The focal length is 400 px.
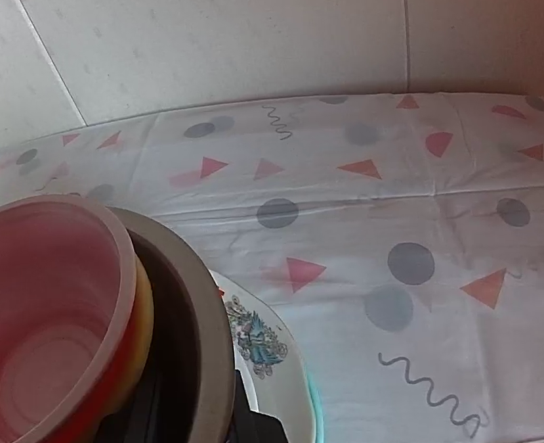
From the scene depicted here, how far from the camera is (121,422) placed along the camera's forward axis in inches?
3.28

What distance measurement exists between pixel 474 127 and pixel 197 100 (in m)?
0.299

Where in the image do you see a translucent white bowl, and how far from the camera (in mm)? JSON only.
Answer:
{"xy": [2, 340], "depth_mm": 142}

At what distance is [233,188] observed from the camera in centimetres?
32.3

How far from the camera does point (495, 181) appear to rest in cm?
28.8

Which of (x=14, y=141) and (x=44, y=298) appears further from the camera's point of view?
(x=14, y=141)

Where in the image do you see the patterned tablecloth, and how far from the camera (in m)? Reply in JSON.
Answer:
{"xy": [494, 288], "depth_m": 0.226}

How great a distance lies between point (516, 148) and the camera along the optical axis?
0.312 meters

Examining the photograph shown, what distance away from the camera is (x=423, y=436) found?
0.175 metres

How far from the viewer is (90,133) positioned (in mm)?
437

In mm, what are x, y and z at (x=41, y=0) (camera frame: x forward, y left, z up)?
(336, 228, 250)

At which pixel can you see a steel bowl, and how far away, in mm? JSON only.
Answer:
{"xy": [199, 340], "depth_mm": 105}

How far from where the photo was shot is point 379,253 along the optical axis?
0.842 ft

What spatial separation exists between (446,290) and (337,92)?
0.949ft

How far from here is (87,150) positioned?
0.408 meters

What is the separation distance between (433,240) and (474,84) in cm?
29.0

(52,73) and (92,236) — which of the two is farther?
(52,73)

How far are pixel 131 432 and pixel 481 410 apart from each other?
18.4 cm

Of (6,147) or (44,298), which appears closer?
(44,298)

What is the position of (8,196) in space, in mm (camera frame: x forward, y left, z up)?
(379, 288, 36)
